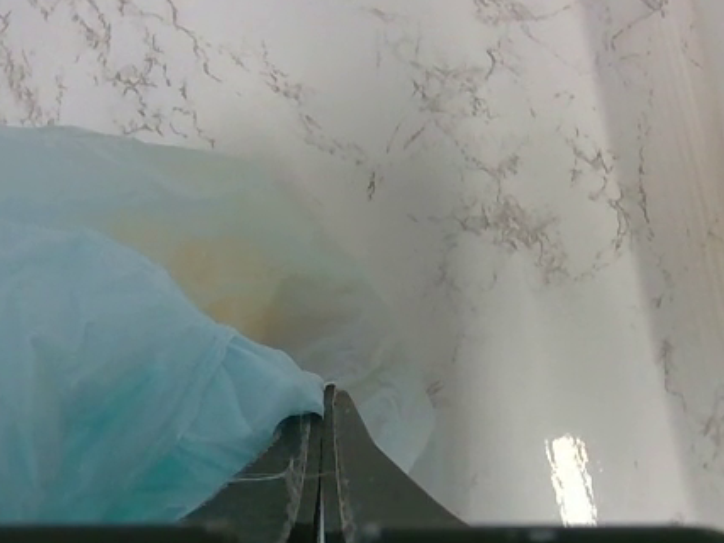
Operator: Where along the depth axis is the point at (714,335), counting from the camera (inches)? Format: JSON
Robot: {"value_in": 10.9}
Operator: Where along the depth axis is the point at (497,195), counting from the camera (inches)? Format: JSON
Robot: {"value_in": 11.9}
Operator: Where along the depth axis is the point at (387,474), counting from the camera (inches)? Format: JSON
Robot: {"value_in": 3.7}
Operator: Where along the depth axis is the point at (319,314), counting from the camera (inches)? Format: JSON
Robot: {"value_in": 11.6}
